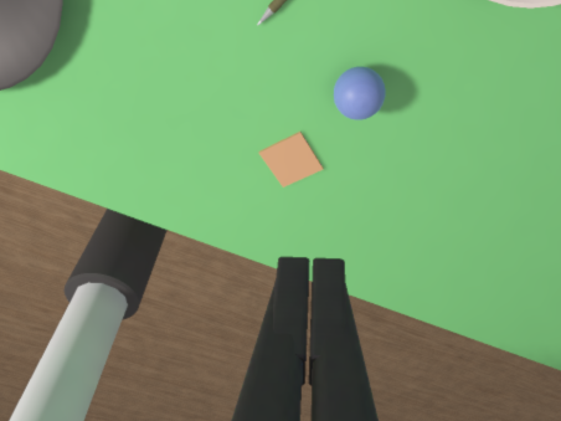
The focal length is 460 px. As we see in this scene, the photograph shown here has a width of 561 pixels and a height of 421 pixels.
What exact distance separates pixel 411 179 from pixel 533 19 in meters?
0.17

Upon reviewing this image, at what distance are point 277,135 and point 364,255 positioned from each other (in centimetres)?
18.2

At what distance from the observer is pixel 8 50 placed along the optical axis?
38.5cm

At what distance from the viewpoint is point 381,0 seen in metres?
0.35

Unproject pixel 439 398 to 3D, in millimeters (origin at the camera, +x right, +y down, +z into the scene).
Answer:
(842, 988, 2344)

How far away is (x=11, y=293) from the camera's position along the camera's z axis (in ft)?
6.48

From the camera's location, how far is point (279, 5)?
13.95 inches

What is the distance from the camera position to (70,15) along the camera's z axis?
376 mm

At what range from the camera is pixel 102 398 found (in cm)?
249.8

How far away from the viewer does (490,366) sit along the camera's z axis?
2.15 meters

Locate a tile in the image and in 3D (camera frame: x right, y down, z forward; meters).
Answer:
[291,159], at (0.011, -0.049, 0.444)

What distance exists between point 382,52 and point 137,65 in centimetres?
20.8

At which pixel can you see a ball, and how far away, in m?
(359, 93), 0.359 m

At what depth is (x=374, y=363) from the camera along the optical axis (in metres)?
2.17

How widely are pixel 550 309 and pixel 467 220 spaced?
203 millimetres

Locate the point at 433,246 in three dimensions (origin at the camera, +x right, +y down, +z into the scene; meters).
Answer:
(0.175, 0.041, 0.510)
